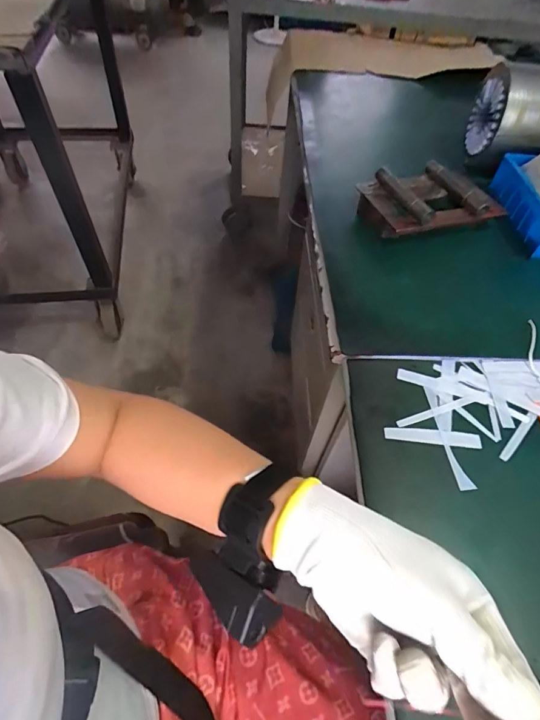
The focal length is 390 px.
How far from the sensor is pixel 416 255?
0.562 meters

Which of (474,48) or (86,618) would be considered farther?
(474,48)

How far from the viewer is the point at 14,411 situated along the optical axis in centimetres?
23.7

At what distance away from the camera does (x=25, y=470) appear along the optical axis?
25.5 centimetres

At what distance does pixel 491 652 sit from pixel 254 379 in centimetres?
118.1

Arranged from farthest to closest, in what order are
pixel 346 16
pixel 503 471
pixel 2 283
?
1. pixel 2 283
2. pixel 346 16
3. pixel 503 471

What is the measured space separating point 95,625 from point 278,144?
197.6cm

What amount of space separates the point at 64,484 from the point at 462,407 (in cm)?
89.2

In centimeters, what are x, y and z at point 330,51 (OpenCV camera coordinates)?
(17.6, -89.1, 113.7)

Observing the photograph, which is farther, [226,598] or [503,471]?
[503,471]

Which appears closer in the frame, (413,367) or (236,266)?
(413,367)

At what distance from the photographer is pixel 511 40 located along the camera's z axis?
1176 mm

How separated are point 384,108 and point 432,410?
910 mm

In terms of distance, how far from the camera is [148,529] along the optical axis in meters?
0.620

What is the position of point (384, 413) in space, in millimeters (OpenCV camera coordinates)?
(122, 58, 407)

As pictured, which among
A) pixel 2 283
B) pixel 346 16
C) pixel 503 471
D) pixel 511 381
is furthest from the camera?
pixel 2 283

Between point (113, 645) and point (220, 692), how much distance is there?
0.436 ft

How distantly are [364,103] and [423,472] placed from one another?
0.973 meters

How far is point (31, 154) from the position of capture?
1960 millimetres

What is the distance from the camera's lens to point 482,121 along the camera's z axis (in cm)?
69.1

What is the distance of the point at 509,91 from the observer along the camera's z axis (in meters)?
0.608

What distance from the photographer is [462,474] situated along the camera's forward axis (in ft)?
1.206

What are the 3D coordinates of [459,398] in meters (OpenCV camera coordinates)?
(0.206, 0.042, 0.416)
